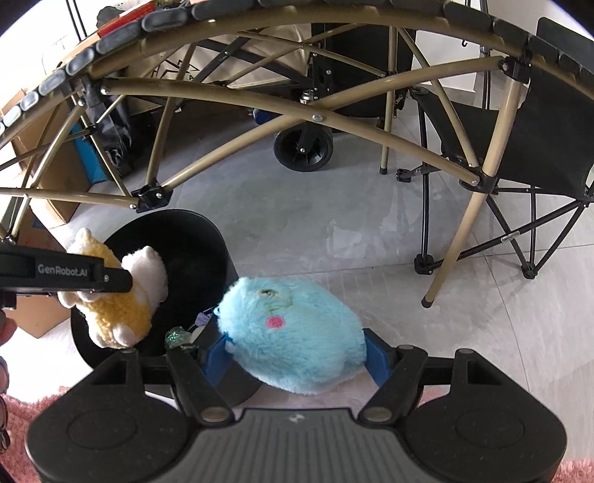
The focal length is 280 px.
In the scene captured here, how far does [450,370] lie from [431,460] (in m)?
0.05

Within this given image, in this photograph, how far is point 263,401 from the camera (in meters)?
0.43

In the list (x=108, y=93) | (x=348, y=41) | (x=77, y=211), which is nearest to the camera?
(x=108, y=93)

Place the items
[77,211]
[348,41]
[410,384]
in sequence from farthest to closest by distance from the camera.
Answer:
[77,211]
[348,41]
[410,384]

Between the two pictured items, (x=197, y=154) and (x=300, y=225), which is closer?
(x=300, y=225)

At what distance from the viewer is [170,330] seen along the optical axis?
467 millimetres

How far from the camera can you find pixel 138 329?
0.650 feet

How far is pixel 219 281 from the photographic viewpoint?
1.426 feet

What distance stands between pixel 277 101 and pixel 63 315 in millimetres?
763

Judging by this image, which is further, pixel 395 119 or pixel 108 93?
pixel 395 119

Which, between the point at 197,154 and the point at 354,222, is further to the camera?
the point at 197,154

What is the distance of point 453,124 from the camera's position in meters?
0.29

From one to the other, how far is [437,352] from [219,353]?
472mm

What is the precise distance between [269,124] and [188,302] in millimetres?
359

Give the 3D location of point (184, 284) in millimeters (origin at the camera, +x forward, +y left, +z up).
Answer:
(429, 189, -27)

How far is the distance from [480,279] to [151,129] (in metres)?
1.37

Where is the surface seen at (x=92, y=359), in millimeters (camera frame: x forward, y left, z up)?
(229, 226, -100)

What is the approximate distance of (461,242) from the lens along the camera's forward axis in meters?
0.35

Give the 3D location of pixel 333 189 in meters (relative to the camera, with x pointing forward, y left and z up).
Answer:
(0.722, -0.093, 0.212)

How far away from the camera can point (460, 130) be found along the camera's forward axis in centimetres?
28.4

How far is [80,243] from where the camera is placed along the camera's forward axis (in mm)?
164

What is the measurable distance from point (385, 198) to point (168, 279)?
21.97 inches

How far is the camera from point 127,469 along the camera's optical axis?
0.03 m
